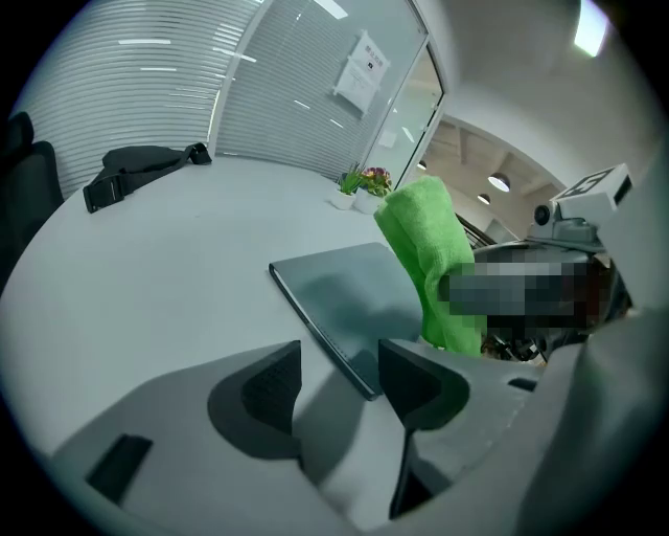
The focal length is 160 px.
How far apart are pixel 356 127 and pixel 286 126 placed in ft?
1.76

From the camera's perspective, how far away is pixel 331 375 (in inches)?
3.93

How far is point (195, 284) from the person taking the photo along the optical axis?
10.9 cm

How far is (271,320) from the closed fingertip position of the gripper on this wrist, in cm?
6.1

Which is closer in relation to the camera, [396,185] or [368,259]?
[368,259]

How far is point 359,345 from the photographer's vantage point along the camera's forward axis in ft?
0.38

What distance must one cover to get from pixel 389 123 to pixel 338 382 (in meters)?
1.81

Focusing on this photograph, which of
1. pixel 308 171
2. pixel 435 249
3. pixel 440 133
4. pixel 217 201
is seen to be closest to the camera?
pixel 435 249

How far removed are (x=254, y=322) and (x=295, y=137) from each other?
3.140 ft

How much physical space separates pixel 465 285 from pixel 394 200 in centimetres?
6.5

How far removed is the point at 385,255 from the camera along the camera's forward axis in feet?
0.85

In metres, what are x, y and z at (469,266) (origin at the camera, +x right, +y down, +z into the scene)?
(0.080, 0.001, 0.079)

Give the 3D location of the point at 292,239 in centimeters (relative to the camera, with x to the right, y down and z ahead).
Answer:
(-6.3, -3.7, 21.9)

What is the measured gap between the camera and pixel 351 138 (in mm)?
936

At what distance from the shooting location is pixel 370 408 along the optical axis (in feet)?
0.29

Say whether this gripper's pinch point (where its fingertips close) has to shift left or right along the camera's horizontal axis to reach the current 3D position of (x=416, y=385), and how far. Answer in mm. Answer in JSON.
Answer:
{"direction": "right", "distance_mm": 25}

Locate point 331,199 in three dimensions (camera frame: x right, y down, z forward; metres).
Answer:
(-0.013, -0.188, 0.432)

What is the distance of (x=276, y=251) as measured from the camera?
0.606ft

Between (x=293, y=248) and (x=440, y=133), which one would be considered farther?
(x=440, y=133)

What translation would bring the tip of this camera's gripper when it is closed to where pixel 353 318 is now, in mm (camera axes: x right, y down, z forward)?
(7, -6, 25)

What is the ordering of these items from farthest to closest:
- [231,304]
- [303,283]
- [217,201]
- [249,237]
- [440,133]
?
[440,133] > [217,201] > [249,237] > [303,283] > [231,304]

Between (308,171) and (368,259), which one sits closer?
(368,259)

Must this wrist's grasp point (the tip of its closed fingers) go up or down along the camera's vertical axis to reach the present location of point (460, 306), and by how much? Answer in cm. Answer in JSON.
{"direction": "up", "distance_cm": 2.8}

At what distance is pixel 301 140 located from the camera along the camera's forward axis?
737mm

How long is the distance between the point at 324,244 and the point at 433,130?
2.46 metres

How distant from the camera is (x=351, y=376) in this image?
9.9 centimetres

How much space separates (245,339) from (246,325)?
1.2 centimetres
